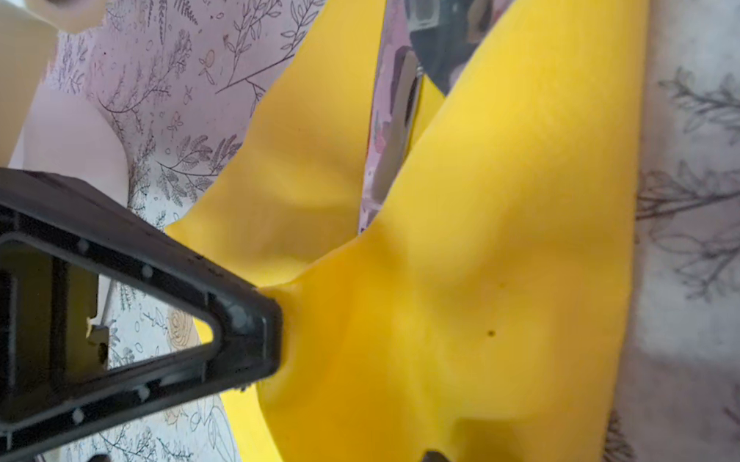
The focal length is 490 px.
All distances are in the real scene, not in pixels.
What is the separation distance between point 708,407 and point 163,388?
4.06 inches

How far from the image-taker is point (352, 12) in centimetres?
15.8

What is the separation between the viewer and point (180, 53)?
0.247 meters

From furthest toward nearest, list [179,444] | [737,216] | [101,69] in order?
[101,69], [179,444], [737,216]

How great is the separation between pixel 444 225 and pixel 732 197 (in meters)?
0.047

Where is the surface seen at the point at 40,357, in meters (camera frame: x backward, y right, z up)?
(-0.110, -0.081, -0.030)

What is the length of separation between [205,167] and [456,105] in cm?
14.9

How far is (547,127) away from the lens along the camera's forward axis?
10.2 centimetres

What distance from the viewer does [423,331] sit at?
0.117 m

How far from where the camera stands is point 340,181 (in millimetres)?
160

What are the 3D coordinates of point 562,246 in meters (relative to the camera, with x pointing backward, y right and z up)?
(-0.105, 0.035, -0.002)

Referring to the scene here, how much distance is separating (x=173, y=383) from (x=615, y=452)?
90 millimetres

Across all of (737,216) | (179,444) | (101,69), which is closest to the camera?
(737,216)

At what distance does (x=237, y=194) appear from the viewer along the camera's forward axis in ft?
0.644

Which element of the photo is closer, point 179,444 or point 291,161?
point 291,161

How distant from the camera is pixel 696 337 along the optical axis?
0.102m

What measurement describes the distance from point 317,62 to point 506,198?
0.295 feet

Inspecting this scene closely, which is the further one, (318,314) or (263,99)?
(263,99)

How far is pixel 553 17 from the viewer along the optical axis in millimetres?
99

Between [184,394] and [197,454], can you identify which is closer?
[184,394]

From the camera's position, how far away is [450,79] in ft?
0.425

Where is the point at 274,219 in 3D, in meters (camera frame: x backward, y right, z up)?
(-0.181, -0.037, 0.004)

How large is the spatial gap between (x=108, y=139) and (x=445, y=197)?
0.834 ft
